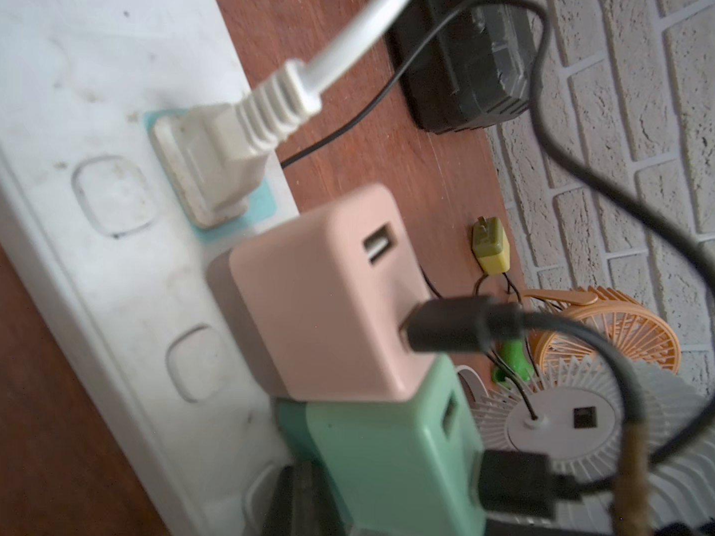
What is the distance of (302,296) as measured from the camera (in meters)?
0.076

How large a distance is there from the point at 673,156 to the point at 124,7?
66.9 centimetres

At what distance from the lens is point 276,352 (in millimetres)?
86

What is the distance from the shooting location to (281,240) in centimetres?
7.3

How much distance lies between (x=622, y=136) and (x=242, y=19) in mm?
592

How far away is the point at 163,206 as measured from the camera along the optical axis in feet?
0.255

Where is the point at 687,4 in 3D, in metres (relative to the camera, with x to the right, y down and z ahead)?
(0.387, -0.296, 0.483)

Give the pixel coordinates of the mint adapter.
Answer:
(392,470)

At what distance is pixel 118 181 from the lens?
6.9cm

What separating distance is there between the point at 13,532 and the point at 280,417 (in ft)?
0.208

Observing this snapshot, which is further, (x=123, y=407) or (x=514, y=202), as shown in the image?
(x=514, y=202)

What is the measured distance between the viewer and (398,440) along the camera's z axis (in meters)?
0.080

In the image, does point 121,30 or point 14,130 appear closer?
point 14,130

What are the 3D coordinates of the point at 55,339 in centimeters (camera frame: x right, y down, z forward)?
(-7.3, 1.6, 7.0)

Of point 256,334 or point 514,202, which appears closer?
point 256,334

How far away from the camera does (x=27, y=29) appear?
0.201 ft

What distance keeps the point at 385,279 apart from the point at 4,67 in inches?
3.46

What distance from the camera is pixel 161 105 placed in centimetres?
8.2
